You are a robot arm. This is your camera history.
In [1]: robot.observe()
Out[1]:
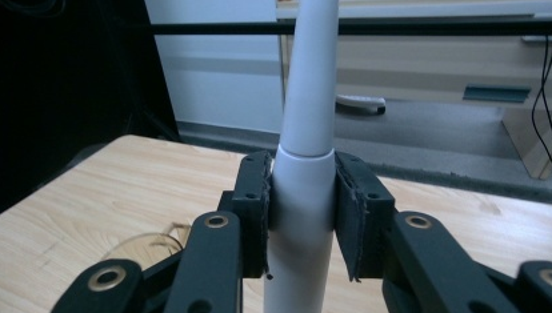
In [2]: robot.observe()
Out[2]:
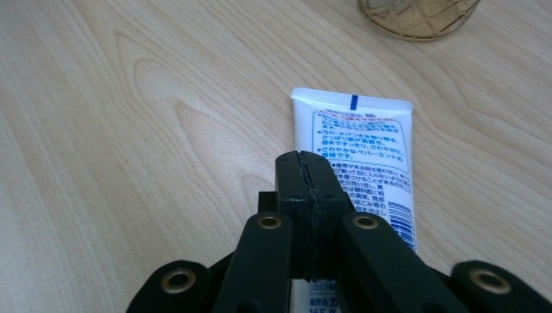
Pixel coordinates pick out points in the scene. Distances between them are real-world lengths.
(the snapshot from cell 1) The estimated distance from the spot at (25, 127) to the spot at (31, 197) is 99 centimetres.
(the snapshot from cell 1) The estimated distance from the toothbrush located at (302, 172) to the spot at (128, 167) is 53 centimetres.
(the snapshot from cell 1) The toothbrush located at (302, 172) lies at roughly 9 centimetres from the camera.
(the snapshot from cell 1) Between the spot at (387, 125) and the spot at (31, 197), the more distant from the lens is the spot at (387, 125).
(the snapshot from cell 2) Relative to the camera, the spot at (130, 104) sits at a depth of 16 centimetres.
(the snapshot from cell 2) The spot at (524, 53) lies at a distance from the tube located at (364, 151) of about 14 centimetres.
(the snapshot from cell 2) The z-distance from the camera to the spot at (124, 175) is 14 centimetres.
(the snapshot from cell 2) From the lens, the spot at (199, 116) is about 15 centimetres away.
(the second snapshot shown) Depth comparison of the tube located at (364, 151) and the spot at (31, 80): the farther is the spot at (31, 80).
